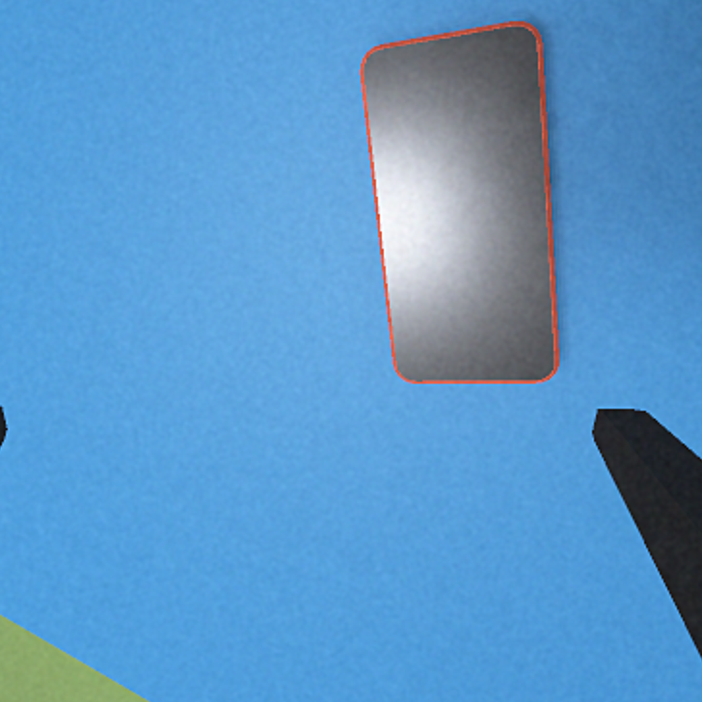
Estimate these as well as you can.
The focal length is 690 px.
Going straight from the spot at (687, 336) to the phone at (463, 205) covers 4.2 in.
Relative to the camera, the phone at (463, 205) sits at a depth of 11.4 in.
The spot at (581, 411) lies at a distance from the spot at (377, 16) of about 7.6 in.
The segment joining the spot at (114, 191) and the spot at (365, 683) has a length of 11.9 in.
The camera's distance to the spot at (114, 191) comes out to 13.3 in.
Relative to the camera, the spot at (378, 54) sits at a depth of 10.9 in.
Of the spot at (365, 683) and the spot at (107, 68), the one with the larger depth is the spot at (365, 683).
